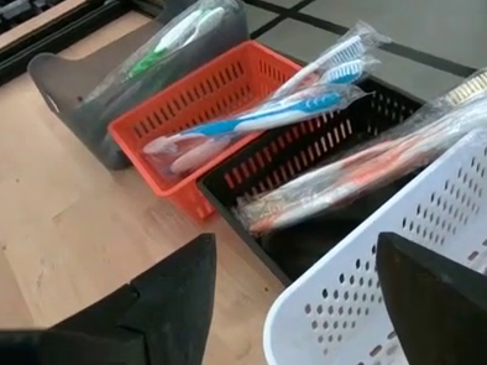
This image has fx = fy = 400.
The separation between the fingertips and the white plastic basket seen at (430, 225) measures 140 millimetres.
